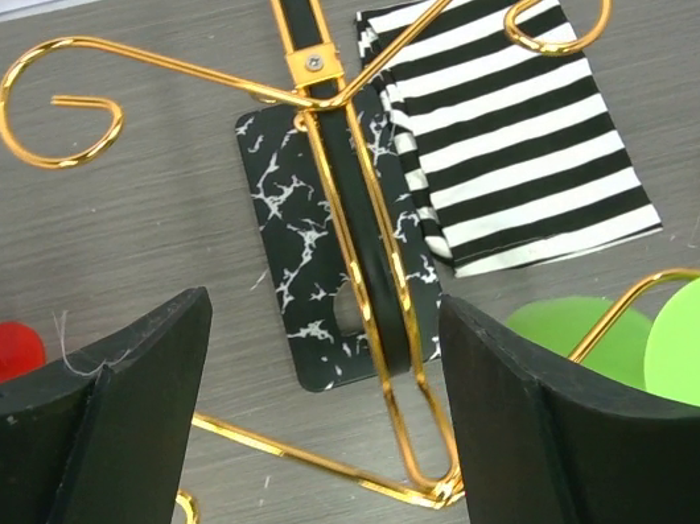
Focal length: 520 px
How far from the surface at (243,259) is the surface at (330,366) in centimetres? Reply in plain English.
It comes to 12.7 centimeters.

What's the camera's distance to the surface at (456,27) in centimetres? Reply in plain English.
Maybe 50.2 centimeters.

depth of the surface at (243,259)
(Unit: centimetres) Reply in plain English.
It's roughly 47.5 centimeters from the lens.

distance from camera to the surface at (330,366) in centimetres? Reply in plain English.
Maybe 44.1 centimeters.

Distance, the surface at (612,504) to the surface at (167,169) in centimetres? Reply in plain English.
48.8 centimeters or so.

